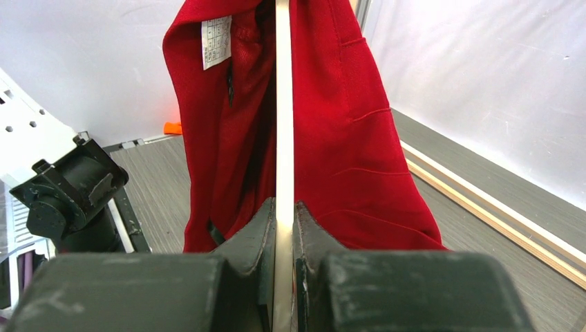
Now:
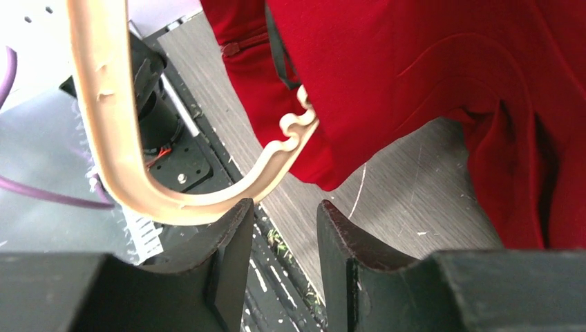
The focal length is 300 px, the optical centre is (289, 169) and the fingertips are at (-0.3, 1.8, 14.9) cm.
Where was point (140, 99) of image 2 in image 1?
[92, 209]
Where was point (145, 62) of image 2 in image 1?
[108, 176]
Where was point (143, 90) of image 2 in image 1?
[97, 201]
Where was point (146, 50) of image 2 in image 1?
[113, 165]
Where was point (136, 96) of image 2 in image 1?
[89, 205]
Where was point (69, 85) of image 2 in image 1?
[22, 189]
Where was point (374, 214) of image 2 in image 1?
out of view
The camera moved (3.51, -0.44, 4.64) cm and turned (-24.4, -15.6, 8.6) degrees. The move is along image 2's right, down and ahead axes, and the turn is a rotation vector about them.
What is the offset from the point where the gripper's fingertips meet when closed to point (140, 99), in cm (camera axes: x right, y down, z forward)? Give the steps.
In image 1: (92, 209)
Lens distortion: small
Without the rotation = (92, 209) rotated by (24.4, 15.6, -8.6) degrees = (190, 102)
Disparity in x = 190 - 140 = 50 px
Pixels from centre = 190 - 289 = -99 px
Depth = (focal length · move right - pixels from centre · move ahead) / disparity = (300 · 3.51 - (-99) · 4.64) / 50 = (1053 - (-459.36)) / 50 = 1512.36 / 50 = 30.2 cm
Right of the camera ≈ -15.1 cm
Down from the camera ≈ -7.2 cm
Offset = (right, down, depth) - fingertips = (-15.1, -7.2, 30.2) - (-0.3, 1.8, 14.9) = (-14.8, -9.0, 15.3) cm
Between the fingers? no
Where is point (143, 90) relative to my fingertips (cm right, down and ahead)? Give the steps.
In image 1: (97, 201)
Lens distortion: small
Without the rotation = (97, 201) rotated by (24.4, 15.6, -8.6) degrees = (191, 94)
Disparity in x = 191 - 143 = 48 px
Pixels from centre = 191 - 289 = -98 px
Depth = (focal length · move right - pixels from centre · move ahead) / disparity = (300 · 3.51 - (-98) · 4.64) / 48 = (1053 - (-454.72)) / 48 = 1507.72 / 48 = 31.4 cm
Right of the camera = (x - centre x) · depth / focal length = (143 - 289) · 31.4 / 300 = -15.3 cm
Down from the camera = (y - centre y) · depth / focal length = (90 - 169) · 31.4 / 300 = -8.3 cm
Offset = (right, down, depth) - fingertips = (-15.3, -8.3, 31.4) - (-0.3, 1.8, 14.9) = (-15.0, -10.1, 16.5) cm
Between the fingers? no
